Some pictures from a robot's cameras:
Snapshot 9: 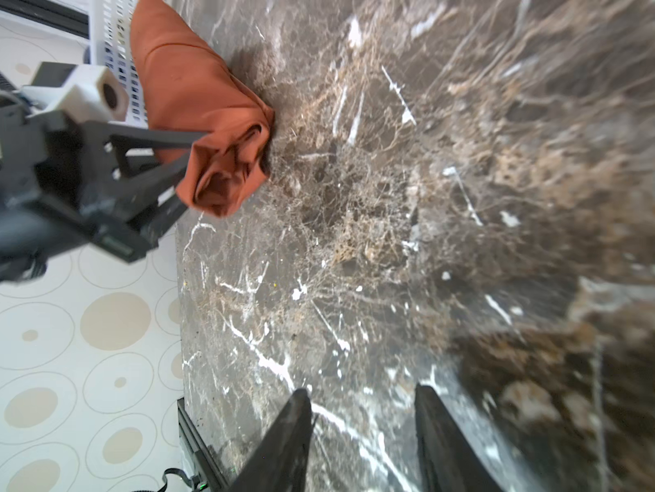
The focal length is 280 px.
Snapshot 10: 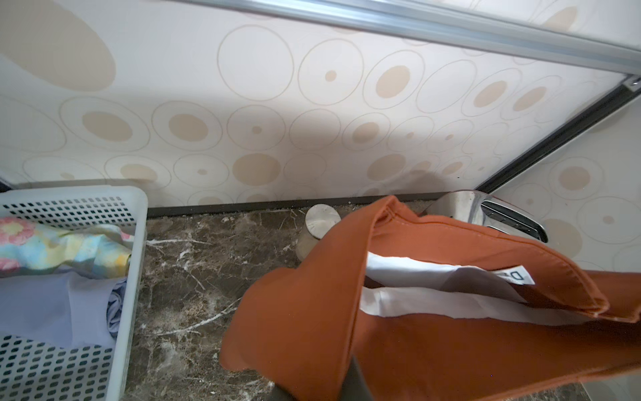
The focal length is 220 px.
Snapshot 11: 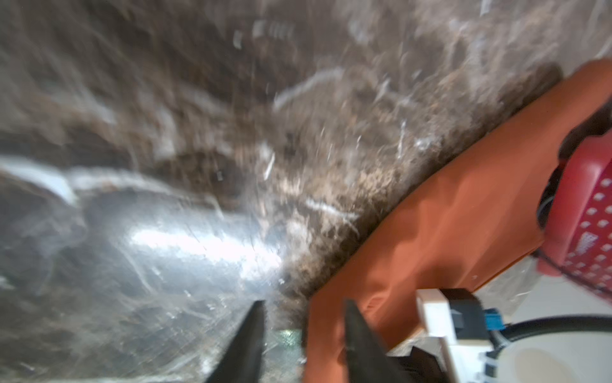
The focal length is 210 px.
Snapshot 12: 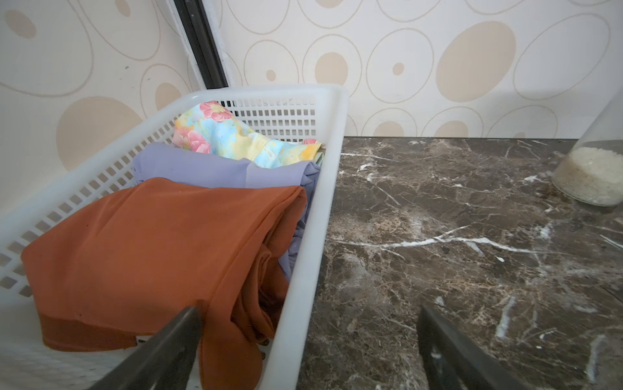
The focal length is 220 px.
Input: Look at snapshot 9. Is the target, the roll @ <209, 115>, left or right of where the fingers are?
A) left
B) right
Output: A
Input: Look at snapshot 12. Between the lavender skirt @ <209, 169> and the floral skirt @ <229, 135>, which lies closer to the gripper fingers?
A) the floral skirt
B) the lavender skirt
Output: B
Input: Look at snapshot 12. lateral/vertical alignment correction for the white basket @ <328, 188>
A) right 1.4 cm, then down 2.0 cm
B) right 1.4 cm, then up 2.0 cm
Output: B
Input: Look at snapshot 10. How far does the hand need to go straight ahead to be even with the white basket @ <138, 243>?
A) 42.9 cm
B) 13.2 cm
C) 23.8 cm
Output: C
